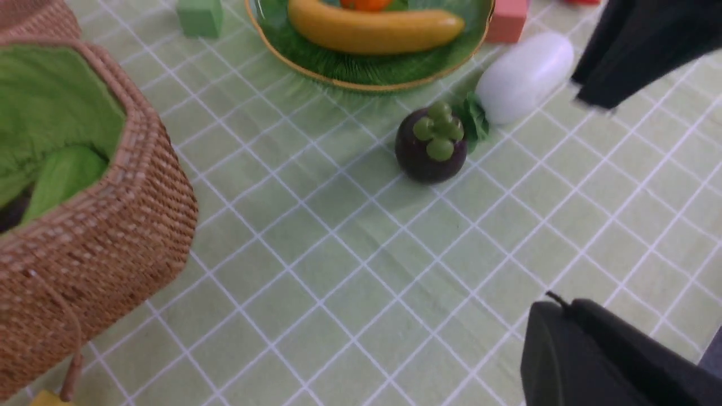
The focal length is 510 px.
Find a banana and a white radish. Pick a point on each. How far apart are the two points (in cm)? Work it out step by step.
Banana: at (372, 30), depth ~ 48.4 cm
White radish: at (525, 76), depth ~ 47.7 cm
Gap in the image plane ~ 15.0 cm
Depth gap = 48.4 - 47.7 = 0.7 cm
Total distance = sqrt(gap in the image plane**2 + depth gap**2) = sqrt(15.0**2 + 0.7**2) = 15.0 cm
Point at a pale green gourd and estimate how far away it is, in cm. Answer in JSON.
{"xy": [62, 175], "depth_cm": 37.6}
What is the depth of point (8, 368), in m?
0.327
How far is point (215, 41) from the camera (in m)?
0.547
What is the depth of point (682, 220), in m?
0.464
